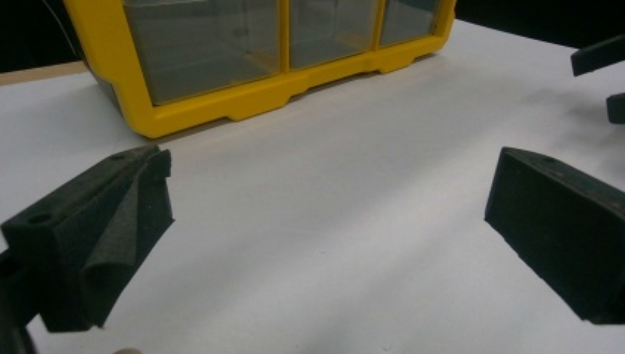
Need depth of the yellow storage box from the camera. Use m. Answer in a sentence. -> The depth of the yellow storage box is 0.221 m.
